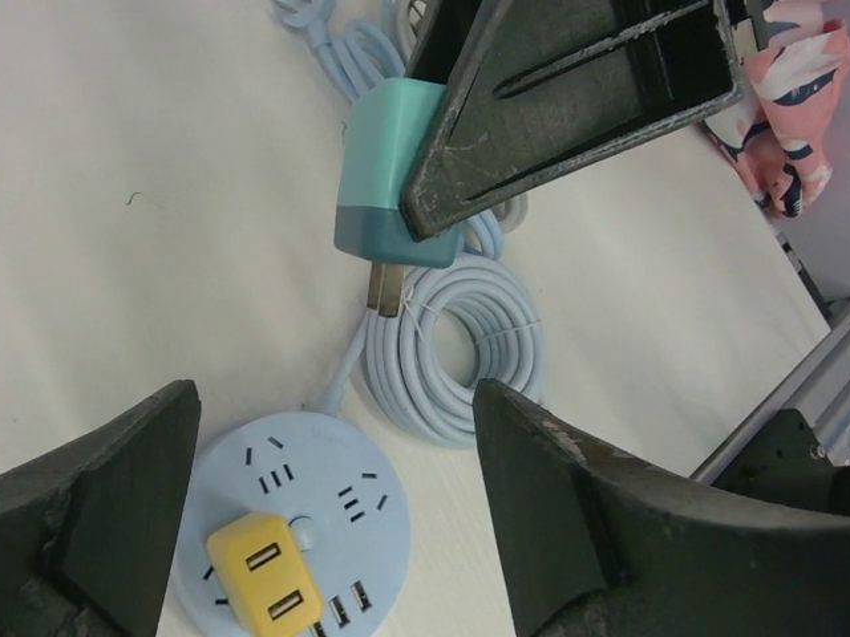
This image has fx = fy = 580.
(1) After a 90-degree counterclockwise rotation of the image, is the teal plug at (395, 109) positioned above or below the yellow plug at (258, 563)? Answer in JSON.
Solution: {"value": "above"}
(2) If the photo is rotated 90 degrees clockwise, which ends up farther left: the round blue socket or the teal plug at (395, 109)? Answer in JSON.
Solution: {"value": "the round blue socket"}
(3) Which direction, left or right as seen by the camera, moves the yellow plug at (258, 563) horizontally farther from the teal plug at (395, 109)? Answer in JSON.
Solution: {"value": "left"}
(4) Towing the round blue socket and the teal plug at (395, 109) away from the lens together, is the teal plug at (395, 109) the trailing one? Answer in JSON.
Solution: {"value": "yes"}
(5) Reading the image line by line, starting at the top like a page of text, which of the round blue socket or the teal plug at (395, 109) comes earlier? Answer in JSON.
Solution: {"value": "the teal plug"}
